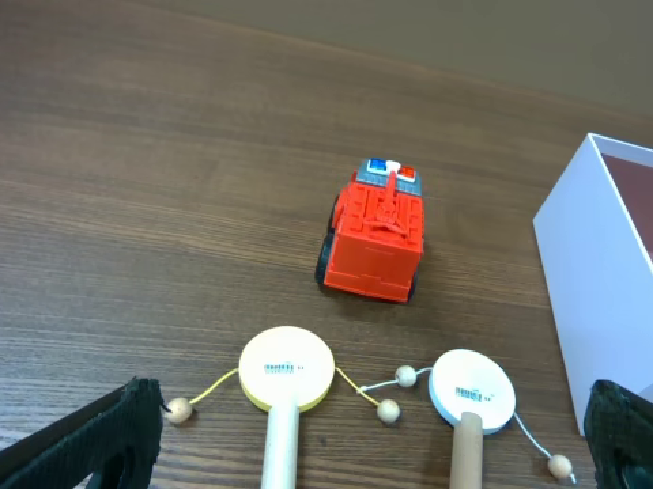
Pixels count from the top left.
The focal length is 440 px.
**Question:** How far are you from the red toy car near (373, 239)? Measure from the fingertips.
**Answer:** 14.2 cm.

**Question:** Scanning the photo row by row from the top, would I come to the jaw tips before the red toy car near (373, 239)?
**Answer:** No.

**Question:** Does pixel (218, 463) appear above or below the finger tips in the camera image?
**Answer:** Below.

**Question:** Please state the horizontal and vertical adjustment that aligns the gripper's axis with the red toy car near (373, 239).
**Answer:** 0.1 cm to the left; 2.8 cm down.

